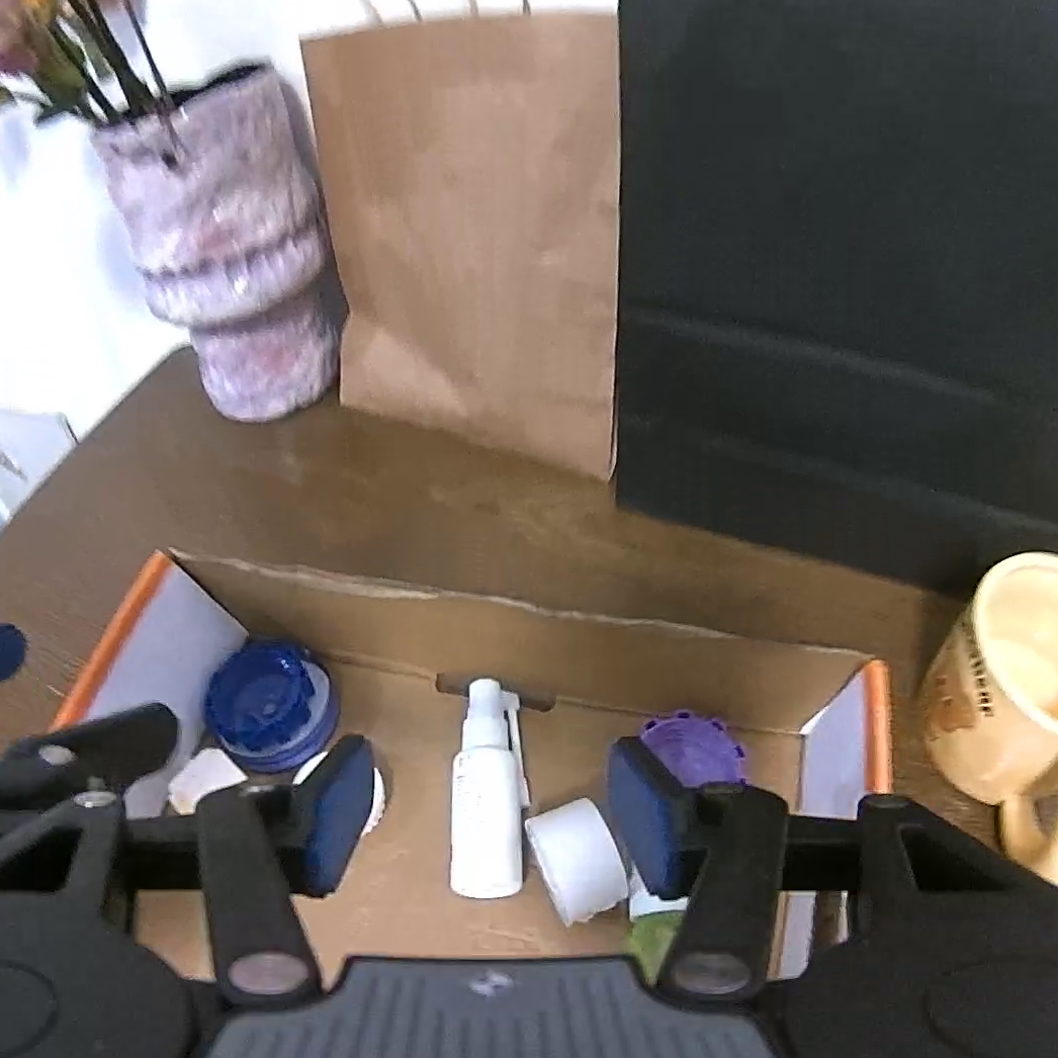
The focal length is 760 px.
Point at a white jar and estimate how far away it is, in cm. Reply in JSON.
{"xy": [579, 858], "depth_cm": 26.0}
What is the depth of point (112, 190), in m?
0.374
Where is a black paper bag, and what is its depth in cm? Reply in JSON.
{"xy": [887, 231], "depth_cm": 25.0}
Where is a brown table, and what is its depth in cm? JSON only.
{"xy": [391, 494], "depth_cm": 45.4}
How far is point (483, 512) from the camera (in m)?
0.435
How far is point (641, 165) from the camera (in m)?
0.280
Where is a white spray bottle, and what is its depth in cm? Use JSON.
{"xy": [488, 792], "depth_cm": 29.5}
